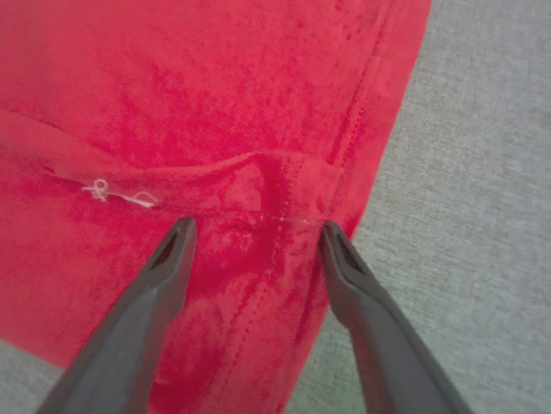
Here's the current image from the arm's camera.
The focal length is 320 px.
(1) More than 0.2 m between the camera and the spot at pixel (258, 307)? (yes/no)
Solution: no
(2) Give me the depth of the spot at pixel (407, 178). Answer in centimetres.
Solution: 12 cm
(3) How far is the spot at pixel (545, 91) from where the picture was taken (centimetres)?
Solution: 14 cm
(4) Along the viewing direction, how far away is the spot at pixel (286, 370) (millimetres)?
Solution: 100 mm
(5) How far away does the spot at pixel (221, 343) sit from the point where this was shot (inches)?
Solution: 4 in
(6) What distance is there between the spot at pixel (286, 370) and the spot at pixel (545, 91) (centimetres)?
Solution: 15 cm
